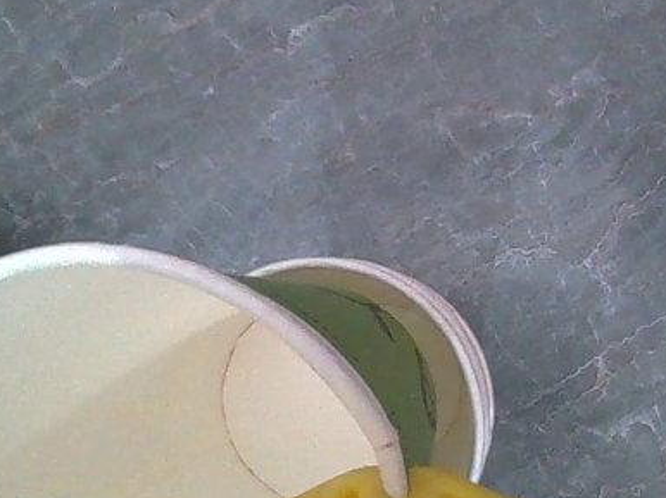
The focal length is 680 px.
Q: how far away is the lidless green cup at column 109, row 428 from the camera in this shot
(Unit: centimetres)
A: In this image, the depth of the lidless green cup at column 109, row 428 is roughly 15 cm.
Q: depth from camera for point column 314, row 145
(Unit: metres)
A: The distance from the camera to point column 314, row 145 is 0.34 m.
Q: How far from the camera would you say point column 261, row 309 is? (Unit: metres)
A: Point column 261, row 309 is at a depth of 0.08 m.
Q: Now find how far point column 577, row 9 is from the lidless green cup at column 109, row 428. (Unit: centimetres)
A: The real-world distance between the lidless green cup at column 109, row 428 and point column 577, row 9 is approximately 27 cm.
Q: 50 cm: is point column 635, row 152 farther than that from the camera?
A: no
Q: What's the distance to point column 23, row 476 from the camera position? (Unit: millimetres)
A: Looking through the camera, point column 23, row 476 is about 130 mm away.
